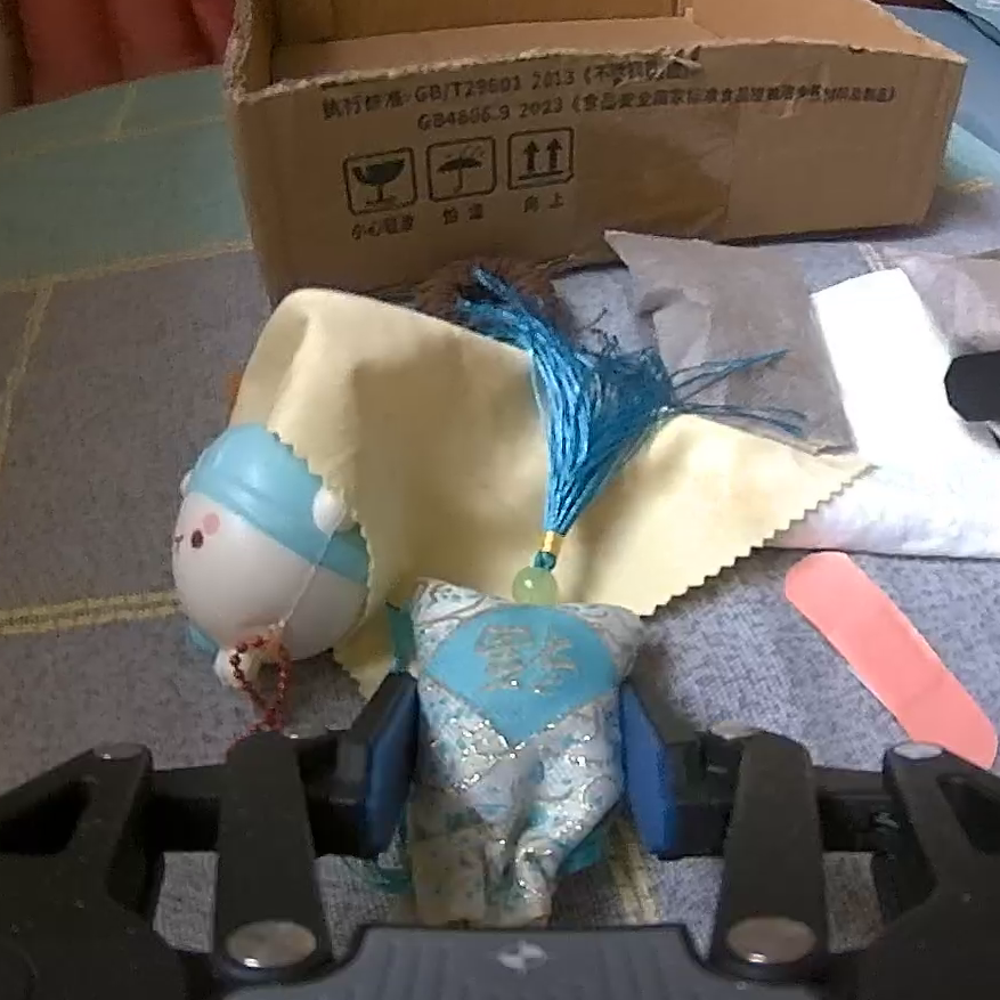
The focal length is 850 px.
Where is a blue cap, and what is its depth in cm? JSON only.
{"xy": [248, 470], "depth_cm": 15.2}
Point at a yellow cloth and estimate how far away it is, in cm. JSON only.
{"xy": [413, 413], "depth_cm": 17.5}
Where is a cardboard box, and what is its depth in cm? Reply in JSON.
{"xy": [495, 89], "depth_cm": 21.8}
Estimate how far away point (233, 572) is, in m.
0.15
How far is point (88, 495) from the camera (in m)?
0.21
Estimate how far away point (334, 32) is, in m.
0.40
